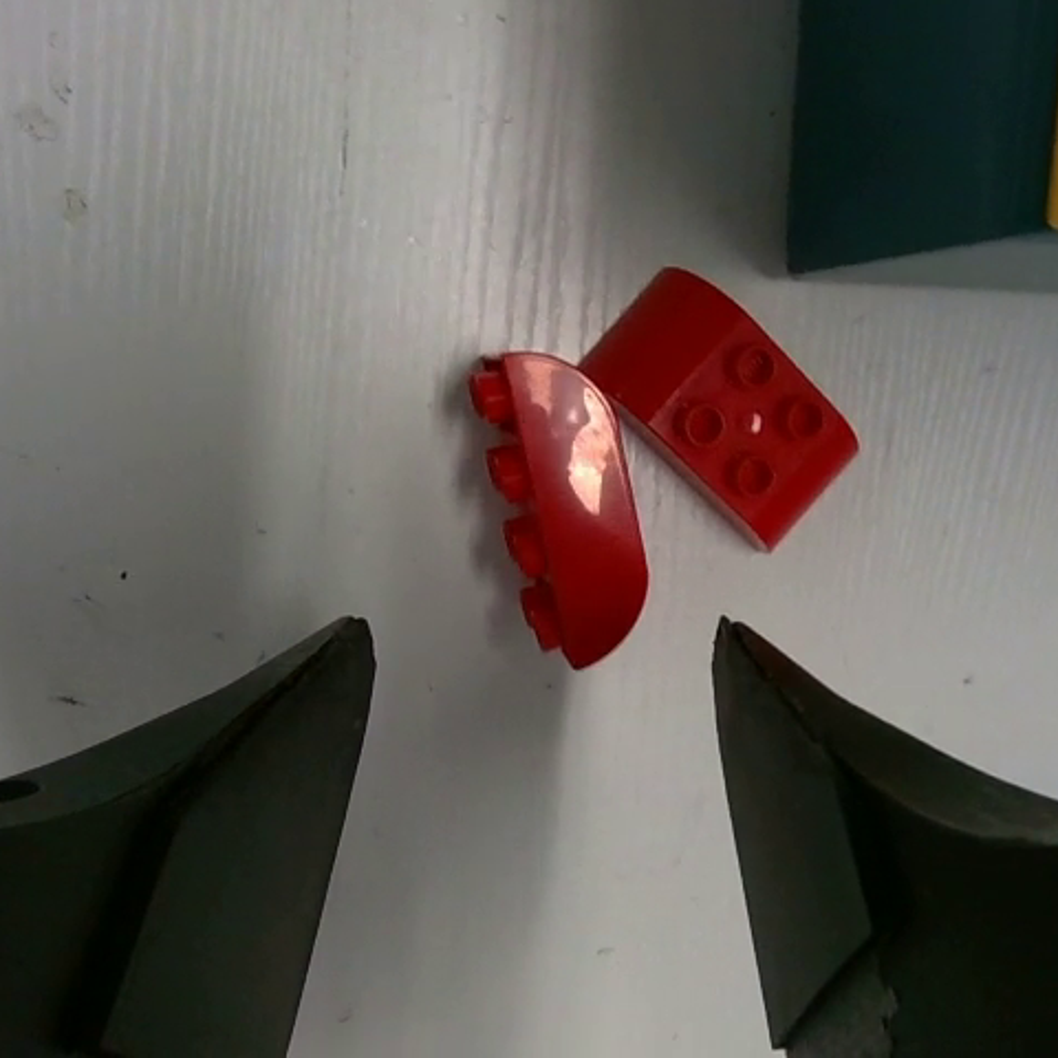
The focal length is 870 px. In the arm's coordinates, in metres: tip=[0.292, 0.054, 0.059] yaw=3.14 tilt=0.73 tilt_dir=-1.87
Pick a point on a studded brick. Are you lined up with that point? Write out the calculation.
Studded brick: pixel (730, 419)
Spot straight below the gripper: (495, 575)
Offset right in the image ≈ 0.046 m
Offset up in the image ≈ 0.035 m
Image right, in the arm's axes = (cos(yaw), sin(yaw)) = (cos(3.14), sin(3.14)) = (-1.000, 0.002)
Image up, in the arm's axes = (-sin(yaw), cos(yaw)) = (-0.002, -1.000)
Move = offset right × image right + offset up × image up = 0.046 × (-1.000, 0.002) + 0.035 × (-0.002, -1.000) = (-0.046, -0.035) m
Goal = tip + move = (0.292, 0.054) + (-0.046, -0.035) = (0.246, 0.019) m
Distance to move = √((-0.046)² + (-0.035)²) = 0.058 m
Lined up (within 0.02 m)? 0.058 ≥ 0.02, so no
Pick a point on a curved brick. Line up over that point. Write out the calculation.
Curved brick: pixel (569, 541)
Spot straight below the gripper: (495, 575)
Offset right in the image ≈ 0.009 m
Offset up in the image ≈ 0.013 m
Image right, in the arm's axes = (cos(yaw), sin(yaw)) = (cos(3.14), sin(3.14)) = (-1.000, 0.002)
Image up, in the arm's axes = (-sin(yaw), cos(yaw)) = (-0.002, -1.000)
Move = offset right × image right + offset up × image up = 0.009 × (-1.000, 0.002) + 0.013 × (-0.002, -1.000) = (-0.009, -0.013) m
Goal = tip + move = (0.292, 0.054) + (-0.009, -0.013) = (0.283, 0.041) m
Distance to move = √((-0.009)² + (-0.013)²) = 0.016 m
Lined up before the move (within 0.02 m)? 0.016 < 0.02, so yes
